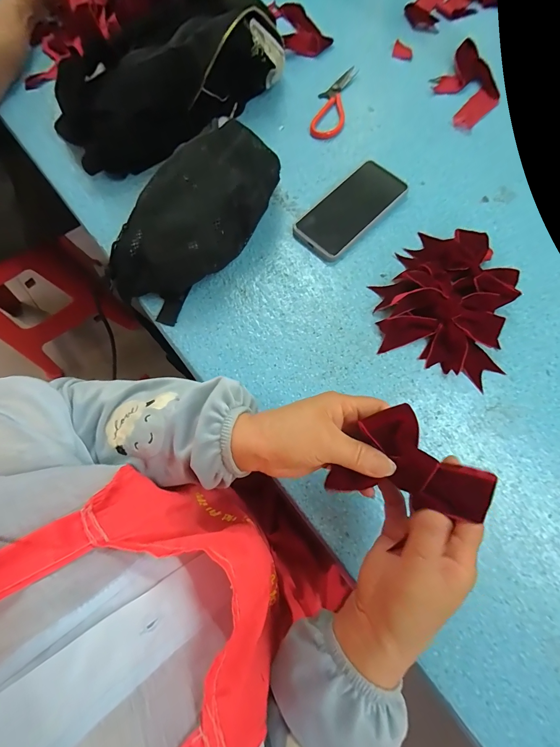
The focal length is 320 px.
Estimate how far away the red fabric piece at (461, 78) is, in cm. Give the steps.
Edges: (456, 49), (493, 109)
Actual size: about 11.4 cm
Size in pixels = sqrt((493 - 456)^2 + (109 - 49)^2) = 70 px
Distance = focal length * actual size / size in pixels = 320 * 11.4 / 70 = 52.1 cm
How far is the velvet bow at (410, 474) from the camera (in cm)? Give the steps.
Edges: (332, 466), (490, 505)
Actual size: about 12.3 cm
Size in pixels = sqrt((490 - 332)^2 + (505 - 466)^2) = 163 px
Distance = focal length * actual size / size in pixels = 320 * 12.3 / 163 = 24.1 cm
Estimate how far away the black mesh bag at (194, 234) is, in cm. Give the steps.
Edges: (254, 133), (127, 302)
Actual size: about 26.6 cm
Size in pixels = sqrt((254 - 127)^2 + (302 - 133)^2) = 211 px
Distance = focal length * actual size / size in pixels = 320 * 26.6 / 211 = 40.3 cm
